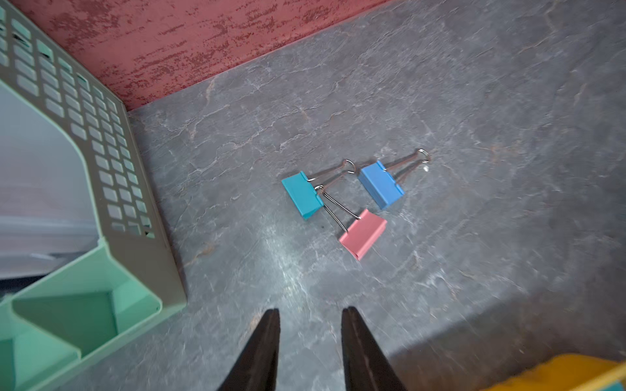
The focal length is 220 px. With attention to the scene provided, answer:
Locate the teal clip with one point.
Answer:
(302, 196)

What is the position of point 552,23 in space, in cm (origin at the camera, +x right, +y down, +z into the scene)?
(39.5, -25.9, 35.6)

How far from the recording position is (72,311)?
217 millimetres

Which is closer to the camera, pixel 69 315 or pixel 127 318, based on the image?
pixel 69 315

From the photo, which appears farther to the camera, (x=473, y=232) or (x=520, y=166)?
(x=520, y=166)

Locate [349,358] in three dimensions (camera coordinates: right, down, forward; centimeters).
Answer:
(1.4, 5.7, 8.0)

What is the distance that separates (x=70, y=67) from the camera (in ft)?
0.887

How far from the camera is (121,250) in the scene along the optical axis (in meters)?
0.202

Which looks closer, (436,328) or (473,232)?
(436,328)

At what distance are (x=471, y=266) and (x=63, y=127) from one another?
0.450 m

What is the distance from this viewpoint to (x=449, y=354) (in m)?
0.225

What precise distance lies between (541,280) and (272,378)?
31.5cm

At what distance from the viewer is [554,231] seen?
257mm

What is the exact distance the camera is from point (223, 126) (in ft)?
1.090

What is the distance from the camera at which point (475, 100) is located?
0.320m

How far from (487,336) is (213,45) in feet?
1.684

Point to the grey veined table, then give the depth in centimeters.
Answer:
[491, 253], 25.3 centimeters

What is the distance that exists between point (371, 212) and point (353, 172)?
0.056m

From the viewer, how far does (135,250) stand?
21.9cm
